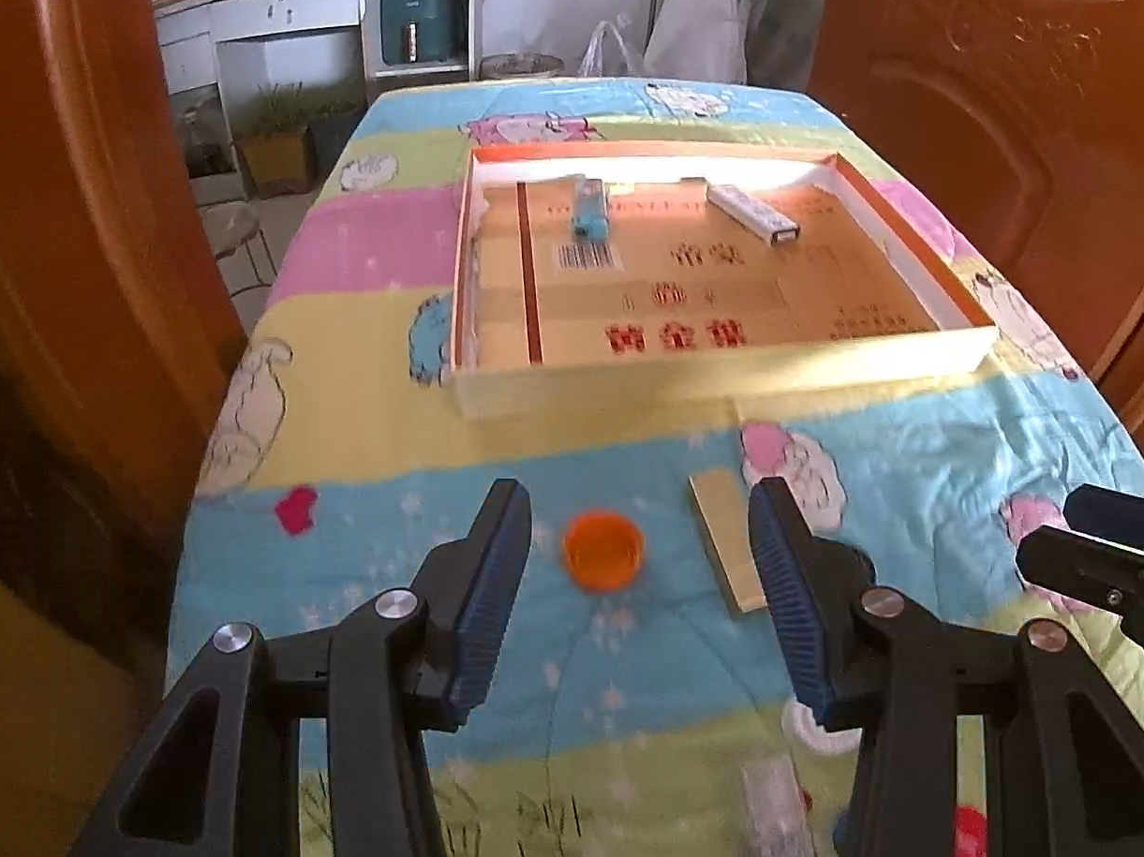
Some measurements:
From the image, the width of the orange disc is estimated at three centimetres.
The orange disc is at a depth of twenty-one centimetres.
